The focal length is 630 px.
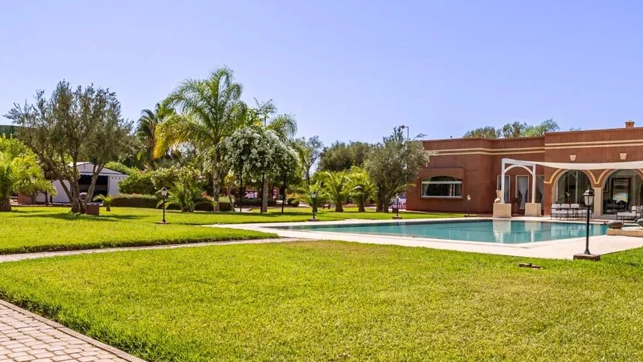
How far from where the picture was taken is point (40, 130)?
24418mm

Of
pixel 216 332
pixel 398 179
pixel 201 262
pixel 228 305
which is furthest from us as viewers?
pixel 398 179

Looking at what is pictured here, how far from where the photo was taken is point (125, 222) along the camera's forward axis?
19.6m

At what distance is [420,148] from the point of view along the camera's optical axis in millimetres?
35219

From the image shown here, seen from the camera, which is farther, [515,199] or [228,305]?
[515,199]

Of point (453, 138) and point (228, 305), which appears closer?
point (228, 305)

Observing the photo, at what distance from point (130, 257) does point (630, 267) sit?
8.50 metres

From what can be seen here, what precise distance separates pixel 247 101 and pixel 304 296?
77.9ft

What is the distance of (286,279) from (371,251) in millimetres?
3839

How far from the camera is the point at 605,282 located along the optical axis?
9.18 meters

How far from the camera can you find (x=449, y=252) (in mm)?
12341

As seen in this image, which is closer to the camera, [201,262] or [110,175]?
[201,262]

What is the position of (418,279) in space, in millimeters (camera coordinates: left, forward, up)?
(-1370, 8983, -1407)

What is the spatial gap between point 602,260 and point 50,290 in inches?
365

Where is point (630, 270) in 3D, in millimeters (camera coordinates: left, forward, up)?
(-5034, 10362, -1460)

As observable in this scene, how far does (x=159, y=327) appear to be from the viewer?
590 centimetres

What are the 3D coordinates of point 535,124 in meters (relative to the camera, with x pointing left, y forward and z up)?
(-25.08, 74.58, 6.55)

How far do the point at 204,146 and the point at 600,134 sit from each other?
1944 cm

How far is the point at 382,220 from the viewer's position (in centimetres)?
2686

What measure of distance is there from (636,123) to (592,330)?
2807 centimetres

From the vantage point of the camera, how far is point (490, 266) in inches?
414

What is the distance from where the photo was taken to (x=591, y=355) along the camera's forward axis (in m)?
5.26

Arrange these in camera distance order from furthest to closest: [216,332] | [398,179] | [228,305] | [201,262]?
[398,179] → [201,262] → [228,305] → [216,332]
